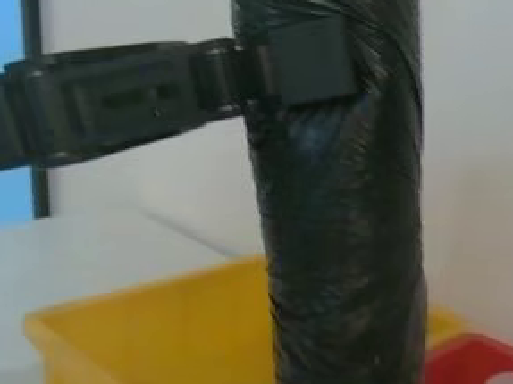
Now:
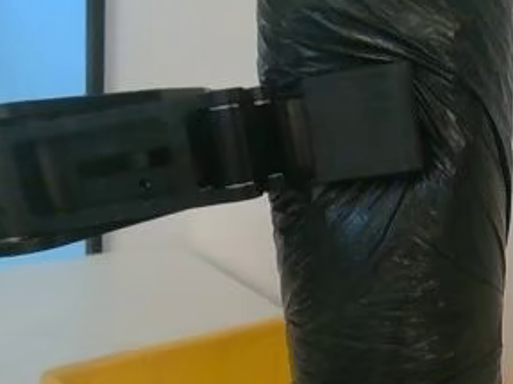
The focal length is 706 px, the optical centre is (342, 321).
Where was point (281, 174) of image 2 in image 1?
[256, 100]
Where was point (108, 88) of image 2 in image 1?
[46, 54]
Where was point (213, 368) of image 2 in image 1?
[177, 309]
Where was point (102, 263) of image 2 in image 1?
[56, 225]
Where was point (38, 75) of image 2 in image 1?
out of view
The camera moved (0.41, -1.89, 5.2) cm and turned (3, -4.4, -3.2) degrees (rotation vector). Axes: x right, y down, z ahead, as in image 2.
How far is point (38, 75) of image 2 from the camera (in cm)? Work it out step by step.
In image 1: out of view, so can't triangulate
Depth by eye ~ 103.7 cm
